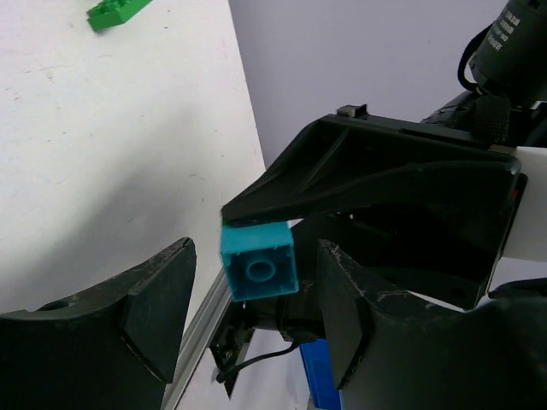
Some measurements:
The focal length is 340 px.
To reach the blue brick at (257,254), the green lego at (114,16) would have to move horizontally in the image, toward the right.
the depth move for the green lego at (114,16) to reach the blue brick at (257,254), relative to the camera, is closer
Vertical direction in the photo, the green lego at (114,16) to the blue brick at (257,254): down.
